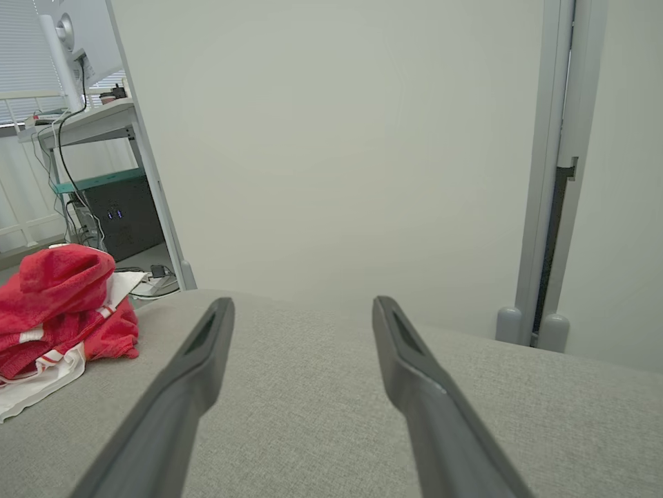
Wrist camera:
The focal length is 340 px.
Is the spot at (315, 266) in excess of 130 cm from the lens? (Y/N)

N.

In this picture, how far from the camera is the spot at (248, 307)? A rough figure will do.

Approximately 49 cm.

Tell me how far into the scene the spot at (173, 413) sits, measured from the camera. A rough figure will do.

Approximately 6 cm.

